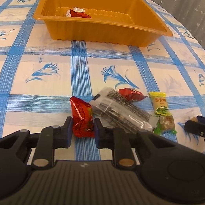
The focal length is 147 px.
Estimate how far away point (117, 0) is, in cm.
36.3
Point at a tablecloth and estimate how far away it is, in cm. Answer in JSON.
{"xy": [13, 70], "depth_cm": 21.1}
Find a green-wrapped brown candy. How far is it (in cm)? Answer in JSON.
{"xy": [166, 123], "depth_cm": 17.1}
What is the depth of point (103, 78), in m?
0.23
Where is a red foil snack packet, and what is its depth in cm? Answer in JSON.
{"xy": [82, 116], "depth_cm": 14.9}
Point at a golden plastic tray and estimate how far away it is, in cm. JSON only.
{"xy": [152, 20], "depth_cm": 29.7}
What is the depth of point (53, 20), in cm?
22.2
